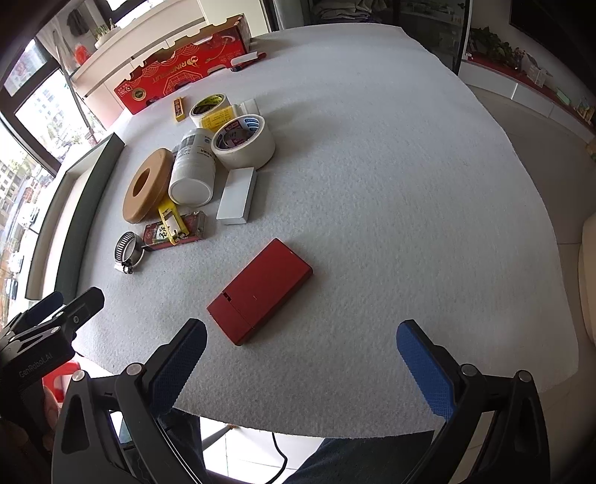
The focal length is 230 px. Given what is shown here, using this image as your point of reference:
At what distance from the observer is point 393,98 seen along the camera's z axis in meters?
0.208

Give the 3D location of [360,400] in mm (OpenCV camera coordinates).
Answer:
(35, 86, 113)

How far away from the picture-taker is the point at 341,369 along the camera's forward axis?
0.403 ft

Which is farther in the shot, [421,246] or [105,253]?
[105,253]

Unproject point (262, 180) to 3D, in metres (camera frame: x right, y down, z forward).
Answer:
(-0.032, -0.063, 0.186)

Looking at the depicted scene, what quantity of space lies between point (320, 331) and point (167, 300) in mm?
121

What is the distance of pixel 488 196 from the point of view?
0.480 feet

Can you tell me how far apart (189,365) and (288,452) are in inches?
28.69

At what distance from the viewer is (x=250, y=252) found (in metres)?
0.163

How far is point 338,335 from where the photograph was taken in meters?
0.132

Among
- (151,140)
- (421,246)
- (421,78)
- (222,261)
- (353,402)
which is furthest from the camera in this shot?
(151,140)

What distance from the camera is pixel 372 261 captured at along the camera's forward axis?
14.5 centimetres

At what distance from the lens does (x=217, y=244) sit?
0.170m

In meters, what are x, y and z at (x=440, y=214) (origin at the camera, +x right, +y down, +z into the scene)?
(0.106, -0.031, 0.149)

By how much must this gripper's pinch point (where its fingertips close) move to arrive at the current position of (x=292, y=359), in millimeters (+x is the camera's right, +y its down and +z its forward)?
(-6, 28, 1)

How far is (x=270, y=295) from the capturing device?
0.453 feet

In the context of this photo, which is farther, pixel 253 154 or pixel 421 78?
pixel 421 78

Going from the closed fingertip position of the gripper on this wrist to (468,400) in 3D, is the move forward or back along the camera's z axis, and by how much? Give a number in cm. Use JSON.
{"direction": "back", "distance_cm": 8.1}

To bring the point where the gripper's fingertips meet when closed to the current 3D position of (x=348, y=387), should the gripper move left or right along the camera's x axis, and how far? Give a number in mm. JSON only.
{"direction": "right", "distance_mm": 27}

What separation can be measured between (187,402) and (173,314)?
2.72 inches

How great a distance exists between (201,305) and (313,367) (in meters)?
0.090

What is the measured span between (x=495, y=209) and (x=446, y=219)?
0.058m

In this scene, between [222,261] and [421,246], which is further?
[222,261]

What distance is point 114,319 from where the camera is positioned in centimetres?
16.2

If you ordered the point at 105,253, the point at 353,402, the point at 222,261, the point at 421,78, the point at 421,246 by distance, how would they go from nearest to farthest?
the point at 353,402 < the point at 421,246 < the point at 222,261 < the point at 105,253 < the point at 421,78

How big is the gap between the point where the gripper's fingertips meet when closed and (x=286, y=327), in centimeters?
1.7

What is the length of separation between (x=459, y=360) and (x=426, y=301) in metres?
0.048
